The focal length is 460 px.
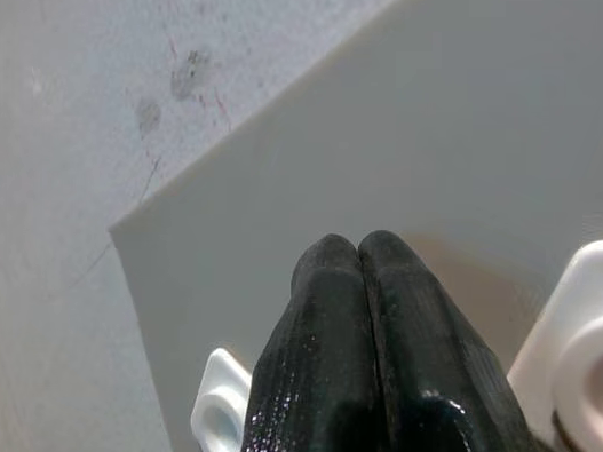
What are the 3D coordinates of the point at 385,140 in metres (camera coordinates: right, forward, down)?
(0.022, 0.118, -0.022)

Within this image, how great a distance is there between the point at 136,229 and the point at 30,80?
0.134 m

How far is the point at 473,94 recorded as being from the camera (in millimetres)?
101

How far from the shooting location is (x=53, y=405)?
1.092 ft

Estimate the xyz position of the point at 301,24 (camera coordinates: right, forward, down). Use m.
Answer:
(0.000, 0.136, -0.059)

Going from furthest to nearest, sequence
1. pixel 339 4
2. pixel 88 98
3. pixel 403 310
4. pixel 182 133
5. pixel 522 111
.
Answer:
1. pixel 88 98
2. pixel 182 133
3. pixel 339 4
4. pixel 522 111
5. pixel 403 310

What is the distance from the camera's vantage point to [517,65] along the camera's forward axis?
9.4 cm

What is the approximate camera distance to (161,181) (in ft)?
0.637

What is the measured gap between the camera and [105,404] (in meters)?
0.270

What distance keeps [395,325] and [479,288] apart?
44 mm

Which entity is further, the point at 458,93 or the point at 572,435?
the point at 458,93

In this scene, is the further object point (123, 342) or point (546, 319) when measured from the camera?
point (123, 342)

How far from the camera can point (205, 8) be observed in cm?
16.7

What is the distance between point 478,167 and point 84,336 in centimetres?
25.6

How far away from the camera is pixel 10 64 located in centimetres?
29.6

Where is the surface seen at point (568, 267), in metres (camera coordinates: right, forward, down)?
(0.051, 0.085, 0.008)

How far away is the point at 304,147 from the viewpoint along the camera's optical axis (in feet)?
0.459

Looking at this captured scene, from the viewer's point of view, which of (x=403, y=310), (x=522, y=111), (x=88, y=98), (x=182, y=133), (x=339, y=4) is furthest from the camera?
(x=88, y=98)

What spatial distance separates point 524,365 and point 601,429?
0.016m

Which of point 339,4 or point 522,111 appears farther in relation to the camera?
point 339,4

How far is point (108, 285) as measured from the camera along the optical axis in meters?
0.246

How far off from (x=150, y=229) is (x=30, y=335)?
0.660 feet

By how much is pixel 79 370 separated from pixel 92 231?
3.97 inches
